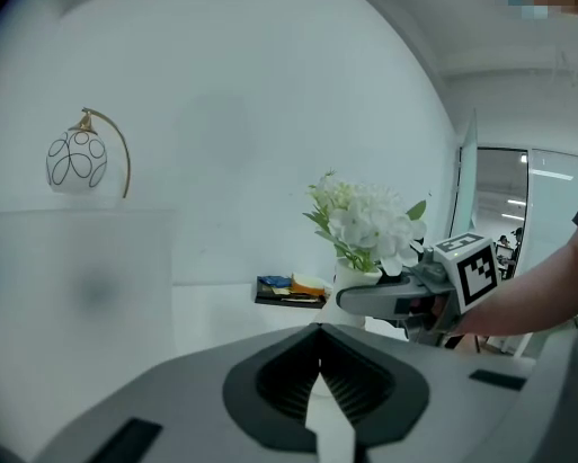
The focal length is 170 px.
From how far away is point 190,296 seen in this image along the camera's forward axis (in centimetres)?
41.4

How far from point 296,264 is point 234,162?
39.7 cm

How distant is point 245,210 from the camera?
19.98 inches

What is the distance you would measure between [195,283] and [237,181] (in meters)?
0.321

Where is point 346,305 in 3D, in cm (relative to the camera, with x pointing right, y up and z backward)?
(5.9, -7.9, -16.2)

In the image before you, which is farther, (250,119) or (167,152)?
(250,119)

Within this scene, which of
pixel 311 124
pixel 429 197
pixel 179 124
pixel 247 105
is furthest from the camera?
pixel 429 197

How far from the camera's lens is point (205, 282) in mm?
489

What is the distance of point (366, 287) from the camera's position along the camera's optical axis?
0.543 feet

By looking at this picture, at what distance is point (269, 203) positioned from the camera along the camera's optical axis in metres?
0.536

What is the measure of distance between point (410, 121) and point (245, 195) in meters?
1.110

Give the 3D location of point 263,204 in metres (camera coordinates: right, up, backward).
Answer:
(-0.081, 0.084, -0.528)

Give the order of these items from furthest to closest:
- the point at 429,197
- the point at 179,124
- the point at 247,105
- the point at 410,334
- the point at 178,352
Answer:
1. the point at 429,197
2. the point at 247,105
3. the point at 179,124
4. the point at 178,352
5. the point at 410,334

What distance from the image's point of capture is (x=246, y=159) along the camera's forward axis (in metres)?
0.479

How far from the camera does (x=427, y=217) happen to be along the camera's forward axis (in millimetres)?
1128

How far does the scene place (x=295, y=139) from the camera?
1.735 ft

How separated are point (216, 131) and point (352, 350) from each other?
1.774 ft

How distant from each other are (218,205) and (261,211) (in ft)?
0.429

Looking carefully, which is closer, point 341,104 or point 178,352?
point 178,352

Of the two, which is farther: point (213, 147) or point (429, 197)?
point (429, 197)

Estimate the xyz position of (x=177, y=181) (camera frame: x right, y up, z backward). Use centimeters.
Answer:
(-29.3, 13.0, -41.0)

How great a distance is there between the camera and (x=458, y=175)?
139.7cm

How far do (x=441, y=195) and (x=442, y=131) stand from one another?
2.038 ft
